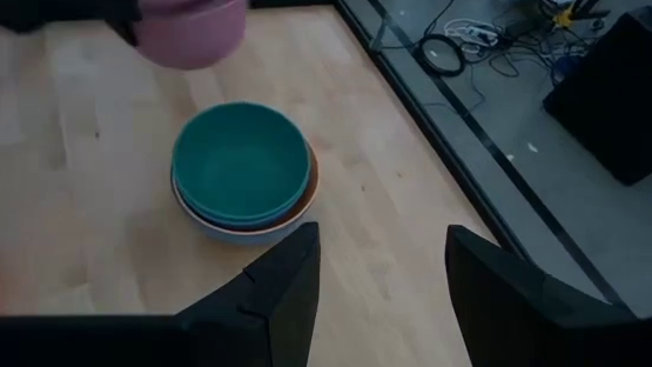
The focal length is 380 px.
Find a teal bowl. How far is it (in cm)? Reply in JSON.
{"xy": [241, 161], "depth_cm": 47.0}
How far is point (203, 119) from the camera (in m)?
0.438
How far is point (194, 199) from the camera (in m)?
0.395
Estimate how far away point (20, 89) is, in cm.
51.5
